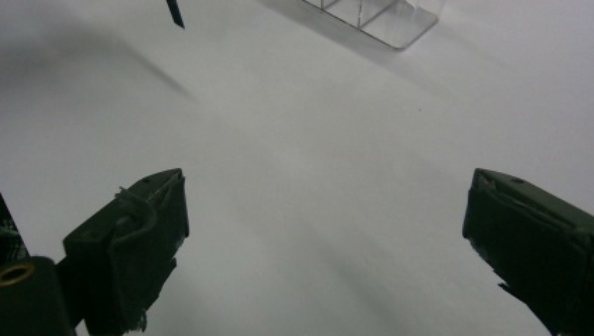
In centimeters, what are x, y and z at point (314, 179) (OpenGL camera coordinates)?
(1.1, -0.8, -19.1)

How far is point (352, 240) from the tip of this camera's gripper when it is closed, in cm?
7.1

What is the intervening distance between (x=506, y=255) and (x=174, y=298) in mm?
154

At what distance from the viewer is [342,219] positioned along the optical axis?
17.7 centimetres

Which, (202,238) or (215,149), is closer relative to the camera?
(202,238)

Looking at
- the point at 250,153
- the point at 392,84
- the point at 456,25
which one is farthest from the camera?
the point at 456,25

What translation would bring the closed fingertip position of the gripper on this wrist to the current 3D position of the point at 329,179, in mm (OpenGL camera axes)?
(12, -1, -78)

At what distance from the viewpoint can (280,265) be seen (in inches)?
6.58

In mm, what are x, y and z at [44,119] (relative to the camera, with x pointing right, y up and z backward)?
(-194, 37, -233)

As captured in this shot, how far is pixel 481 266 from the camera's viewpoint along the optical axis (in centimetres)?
15.9

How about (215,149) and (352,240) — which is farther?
(215,149)

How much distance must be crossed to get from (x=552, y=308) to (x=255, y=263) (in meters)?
0.131

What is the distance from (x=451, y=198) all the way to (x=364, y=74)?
111 millimetres

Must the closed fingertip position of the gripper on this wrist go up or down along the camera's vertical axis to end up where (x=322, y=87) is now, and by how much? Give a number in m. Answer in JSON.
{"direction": "up", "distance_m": 0.067}

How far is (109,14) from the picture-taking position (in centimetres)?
29.5

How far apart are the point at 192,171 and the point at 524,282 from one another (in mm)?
180

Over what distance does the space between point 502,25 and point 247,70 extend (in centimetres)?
21.3

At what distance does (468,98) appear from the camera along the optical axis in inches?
8.43

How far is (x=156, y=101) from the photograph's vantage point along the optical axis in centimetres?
23.4

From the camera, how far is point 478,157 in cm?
19.0

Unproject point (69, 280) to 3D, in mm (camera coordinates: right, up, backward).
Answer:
(-45, -22, -59)

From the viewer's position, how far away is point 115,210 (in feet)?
0.223

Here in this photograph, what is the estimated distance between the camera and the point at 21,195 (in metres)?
0.200

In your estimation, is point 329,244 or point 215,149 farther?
point 215,149

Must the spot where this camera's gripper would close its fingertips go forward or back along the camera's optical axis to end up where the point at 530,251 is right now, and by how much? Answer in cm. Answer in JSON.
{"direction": "back", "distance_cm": 4.4}

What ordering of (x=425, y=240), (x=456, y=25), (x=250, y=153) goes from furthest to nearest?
(x=456, y=25) > (x=250, y=153) > (x=425, y=240)

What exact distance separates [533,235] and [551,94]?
0.660 feet
